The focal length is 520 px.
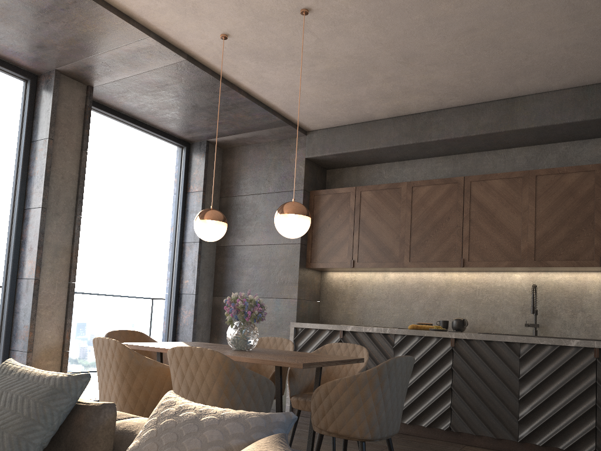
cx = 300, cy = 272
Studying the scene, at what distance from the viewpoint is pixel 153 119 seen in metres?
5.49

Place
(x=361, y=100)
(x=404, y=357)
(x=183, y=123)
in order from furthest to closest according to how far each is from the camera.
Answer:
(x=183, y=123) > (x=361, y=100) > (x=404, y=357)

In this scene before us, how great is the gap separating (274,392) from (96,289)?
3.05 meters

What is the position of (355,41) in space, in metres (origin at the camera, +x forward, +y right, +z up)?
(3.82, 0.40, 1.71)

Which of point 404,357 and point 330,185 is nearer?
point 404,357

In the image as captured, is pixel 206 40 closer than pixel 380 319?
Yes

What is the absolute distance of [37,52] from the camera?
164 inches

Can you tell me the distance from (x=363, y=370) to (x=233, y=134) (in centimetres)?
339

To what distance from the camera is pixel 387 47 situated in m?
3.88

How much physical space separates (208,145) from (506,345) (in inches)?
154

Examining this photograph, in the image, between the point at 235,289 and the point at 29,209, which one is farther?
the point at 235,289

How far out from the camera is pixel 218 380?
2.53 metres

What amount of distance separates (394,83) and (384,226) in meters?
1.42

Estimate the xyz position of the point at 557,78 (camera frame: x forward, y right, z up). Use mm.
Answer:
(4212, 2091, 1581)

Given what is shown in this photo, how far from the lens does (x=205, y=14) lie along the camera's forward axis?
3.58 m

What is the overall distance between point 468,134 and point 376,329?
2003 millimetres

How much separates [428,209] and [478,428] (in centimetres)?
206

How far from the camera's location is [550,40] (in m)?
3.66

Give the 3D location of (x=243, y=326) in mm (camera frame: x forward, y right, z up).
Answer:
(3382, -370, -347)

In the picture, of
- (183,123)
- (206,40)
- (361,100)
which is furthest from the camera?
(183,123)

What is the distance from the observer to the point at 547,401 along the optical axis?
4.13m

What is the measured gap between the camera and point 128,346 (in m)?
3.44

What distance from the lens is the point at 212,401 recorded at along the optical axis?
254 centimetres
